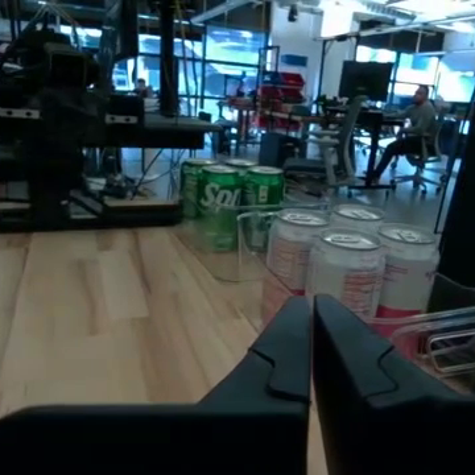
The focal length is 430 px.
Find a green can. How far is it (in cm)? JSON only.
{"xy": [221, 180], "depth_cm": 62.1}
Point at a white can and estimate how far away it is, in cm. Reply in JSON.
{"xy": [347, 255], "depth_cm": 35.2}
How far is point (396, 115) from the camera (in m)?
4.372
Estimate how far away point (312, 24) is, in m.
4.785
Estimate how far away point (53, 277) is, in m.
0.534
